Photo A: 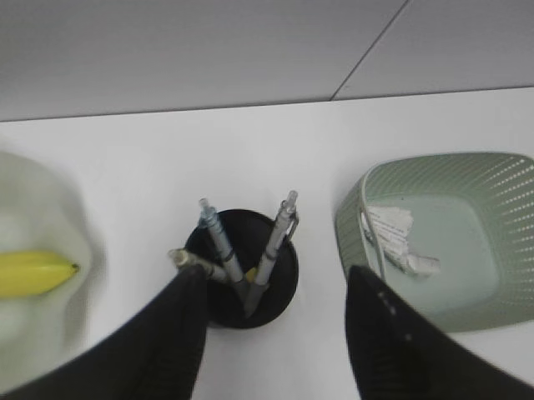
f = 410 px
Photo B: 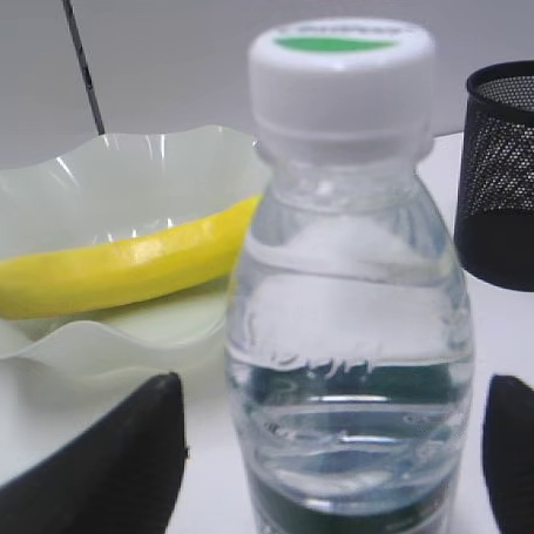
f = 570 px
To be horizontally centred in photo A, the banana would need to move right.
